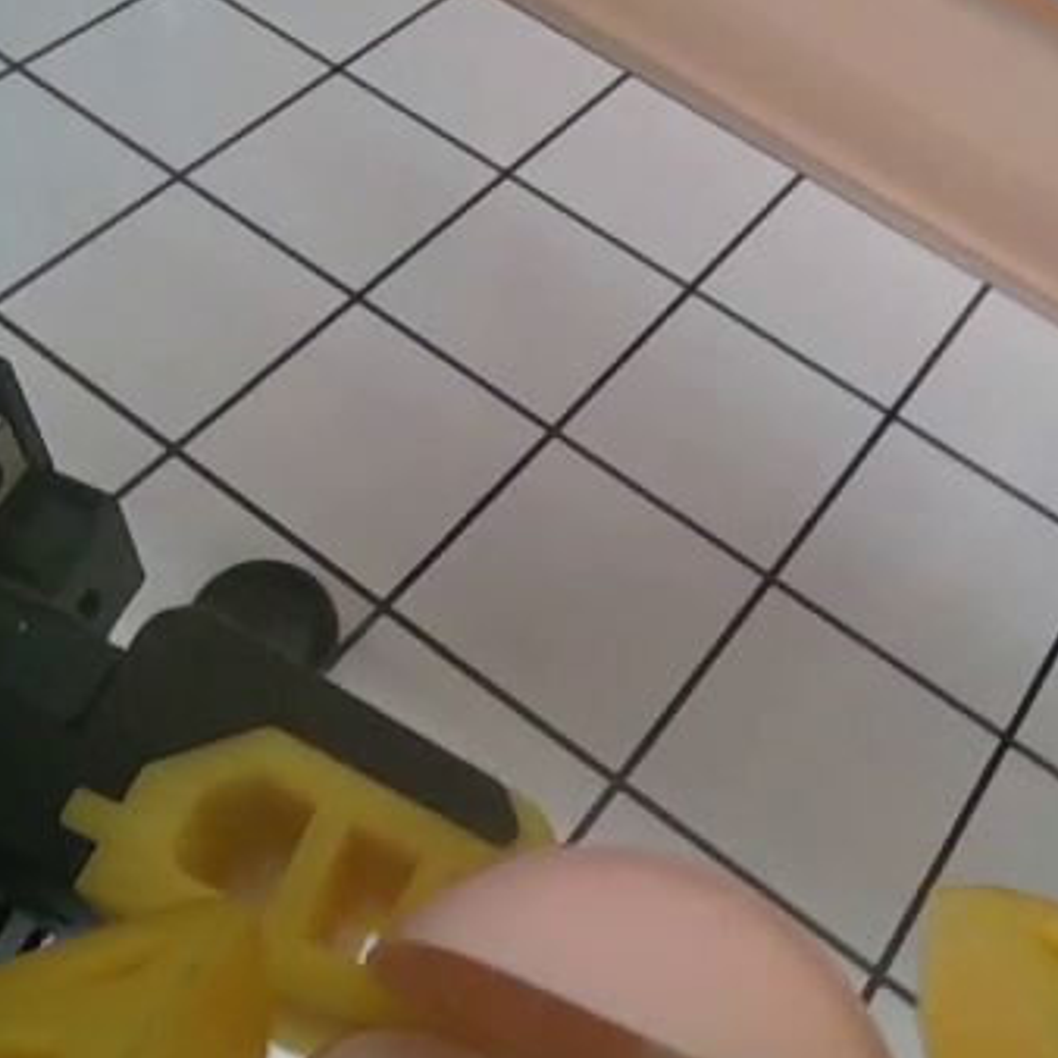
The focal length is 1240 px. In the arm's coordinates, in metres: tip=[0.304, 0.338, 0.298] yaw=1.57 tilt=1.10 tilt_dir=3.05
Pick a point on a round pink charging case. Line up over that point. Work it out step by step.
Round pink charging case: pixel (618, 1022)
Where the gripper would land: (591, 960)
Offset right in the image ~ 0.002 m
Offset up in the image ~ -0.004 m
Image right, in the arm's axes = (cos(yaw), sin(yaw)) = (cos(1.57), sin(1.57)) = (0.001, 1.000)
Image up, in the arm's axes = (-sin(yaw), cos(yaw)) = (-1.000, 0.001)
Move = offset right * image right + offset up * image up = 0.002 * (0.001, 1.000) + (-0.004) * (-1.000, 0.001) = (0.004, 0.002) m
New position = tip + move = (0.304, 0.338) + (0.004, 0.002) = (0.308, 0.340) m
Distance to move = sqrt(0.004**2 + 0.002**2) = 0.004 m
Lined up before moving (within 0.02 m)? 0.004 < 0.02, so yes
